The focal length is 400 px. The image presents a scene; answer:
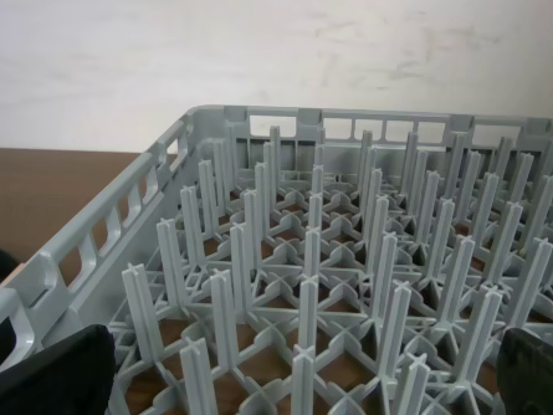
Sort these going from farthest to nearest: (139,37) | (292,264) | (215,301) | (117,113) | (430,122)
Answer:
1. (117,113)
2. (139,37)
3. (430,122)
4. (292,264)
5. (215,301)

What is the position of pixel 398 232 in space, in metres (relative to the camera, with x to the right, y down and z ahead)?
(0.130, 0.027, 0.422)

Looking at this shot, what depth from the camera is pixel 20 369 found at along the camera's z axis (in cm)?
7.3

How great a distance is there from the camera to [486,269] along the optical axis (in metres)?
0.347

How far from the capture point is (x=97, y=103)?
62.3cm

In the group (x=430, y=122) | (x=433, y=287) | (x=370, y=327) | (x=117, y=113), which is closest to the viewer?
(x=370, y=327)

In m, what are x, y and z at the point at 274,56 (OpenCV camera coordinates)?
(-0.003, -0.212, 0.564)

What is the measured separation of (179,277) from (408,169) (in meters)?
0.309

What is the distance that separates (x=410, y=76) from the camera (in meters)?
0.559

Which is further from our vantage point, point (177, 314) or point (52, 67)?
point (52, 67)

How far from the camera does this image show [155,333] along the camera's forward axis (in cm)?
27.7

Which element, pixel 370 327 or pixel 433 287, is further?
pixel 433 287

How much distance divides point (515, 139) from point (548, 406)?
20.24 inches

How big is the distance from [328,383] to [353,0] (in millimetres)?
470

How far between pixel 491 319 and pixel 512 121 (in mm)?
345

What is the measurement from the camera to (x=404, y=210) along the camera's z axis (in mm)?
461

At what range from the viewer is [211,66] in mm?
579

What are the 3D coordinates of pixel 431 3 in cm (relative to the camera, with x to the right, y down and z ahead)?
(20.5, -26.9, 51.1)

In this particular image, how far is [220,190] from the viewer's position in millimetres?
455

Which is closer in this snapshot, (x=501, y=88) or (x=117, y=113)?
(x=501, y=88)

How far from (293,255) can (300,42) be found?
32.2 cm

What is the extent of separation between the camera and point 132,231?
346 mm

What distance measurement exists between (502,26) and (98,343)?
24.02 inches
